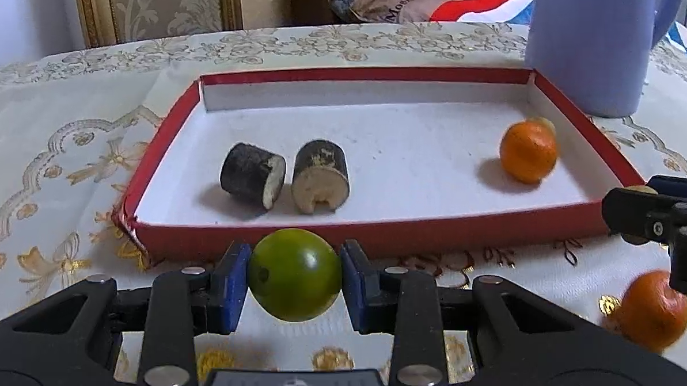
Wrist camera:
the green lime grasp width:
3.3 cm
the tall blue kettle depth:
33.1 cm
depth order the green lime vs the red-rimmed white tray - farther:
The red-rimmed white tray
